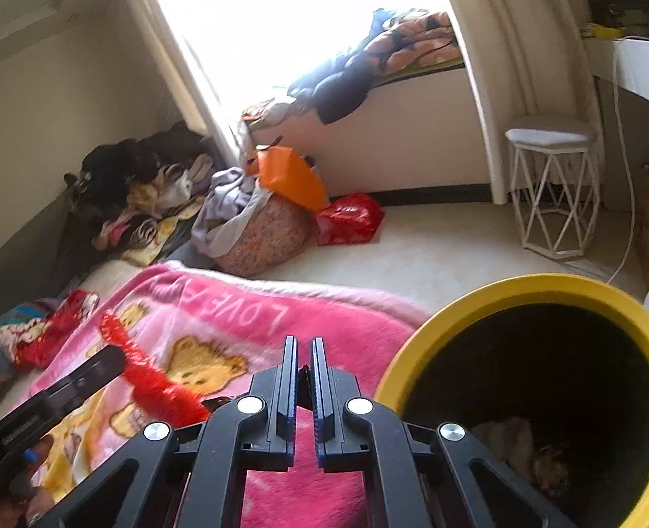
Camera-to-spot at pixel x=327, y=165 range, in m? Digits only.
1.63
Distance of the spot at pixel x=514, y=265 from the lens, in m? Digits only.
0.92
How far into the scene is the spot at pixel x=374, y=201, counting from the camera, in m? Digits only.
1.56
